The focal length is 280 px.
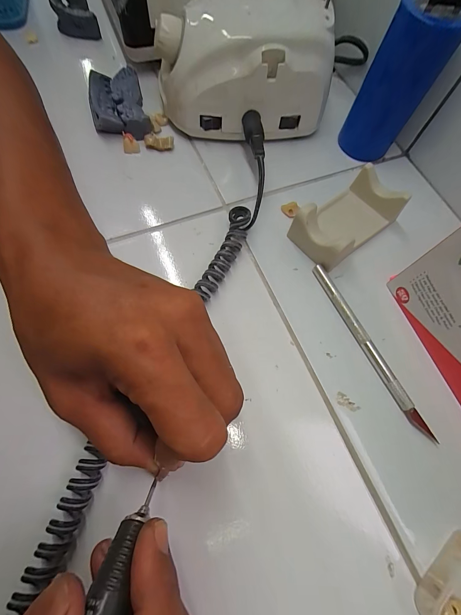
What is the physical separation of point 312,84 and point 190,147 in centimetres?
11.5

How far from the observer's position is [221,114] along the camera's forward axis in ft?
0.763

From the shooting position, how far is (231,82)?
213 mm

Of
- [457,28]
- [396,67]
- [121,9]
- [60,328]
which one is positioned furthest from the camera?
[121,9]

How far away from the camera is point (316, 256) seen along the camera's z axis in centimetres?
21.4

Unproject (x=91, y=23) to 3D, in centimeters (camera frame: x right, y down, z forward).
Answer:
(-14.2, -29.2, 28.5)

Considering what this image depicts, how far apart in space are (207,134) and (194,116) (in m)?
0.017

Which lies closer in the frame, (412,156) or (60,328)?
(60,328)

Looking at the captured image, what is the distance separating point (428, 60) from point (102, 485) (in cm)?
35.8

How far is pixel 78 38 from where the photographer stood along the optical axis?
0.948ft

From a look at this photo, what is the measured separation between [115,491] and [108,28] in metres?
0.458

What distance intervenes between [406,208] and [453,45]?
0.118m

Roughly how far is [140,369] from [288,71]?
24.8cm

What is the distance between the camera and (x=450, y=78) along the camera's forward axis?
8.40 inches

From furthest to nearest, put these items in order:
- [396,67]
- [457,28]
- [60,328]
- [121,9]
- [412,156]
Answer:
[412,156] > [121,9] > [396,67] > [457,28] > [60,328]

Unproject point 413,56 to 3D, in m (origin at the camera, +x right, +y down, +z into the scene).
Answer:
(0.134, -0.184, 0.203)

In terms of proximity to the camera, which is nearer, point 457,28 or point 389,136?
point 457,28

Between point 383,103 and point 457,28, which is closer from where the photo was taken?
point 457,28

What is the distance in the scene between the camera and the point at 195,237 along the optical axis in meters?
0.227

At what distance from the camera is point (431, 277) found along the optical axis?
18.3 centimetres

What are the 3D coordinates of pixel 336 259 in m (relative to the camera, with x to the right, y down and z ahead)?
(0.078, -0.036, 0.206)

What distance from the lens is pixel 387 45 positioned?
8.16 inches

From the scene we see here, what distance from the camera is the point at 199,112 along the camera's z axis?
232 mm
